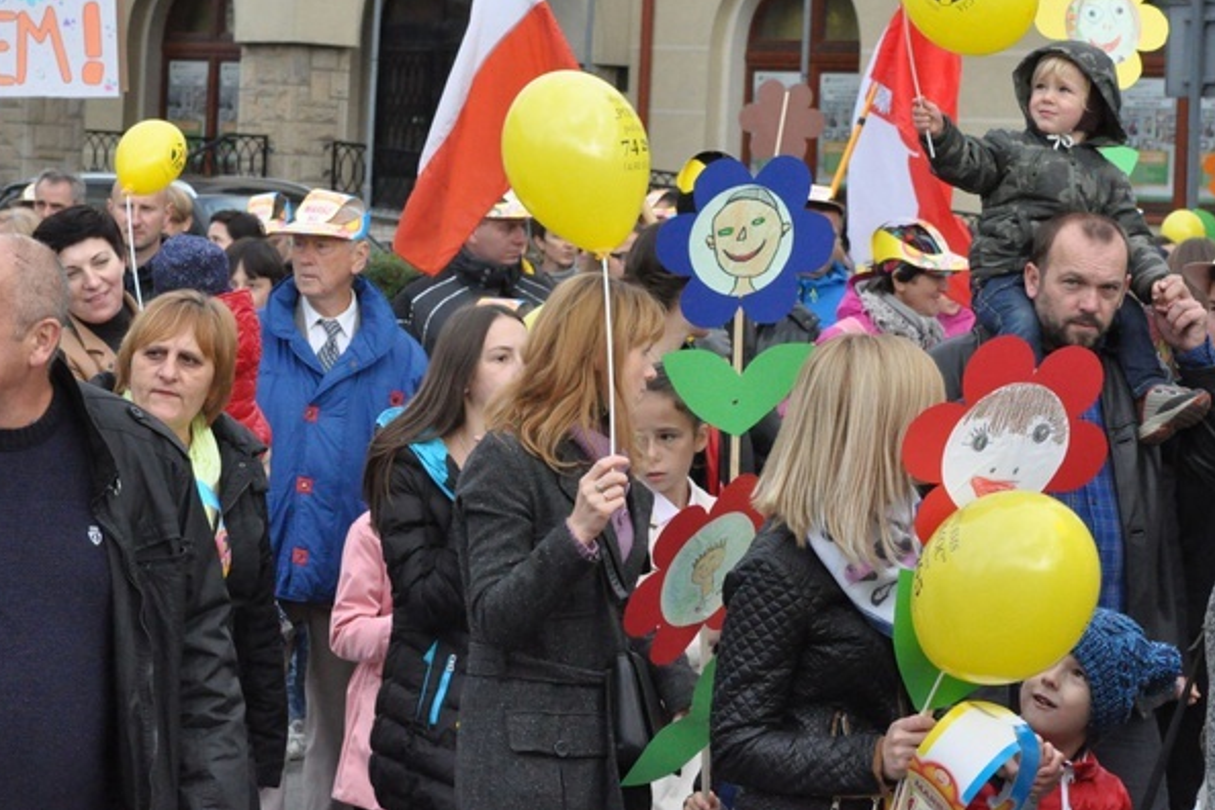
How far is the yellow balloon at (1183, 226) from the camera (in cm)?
2450.0
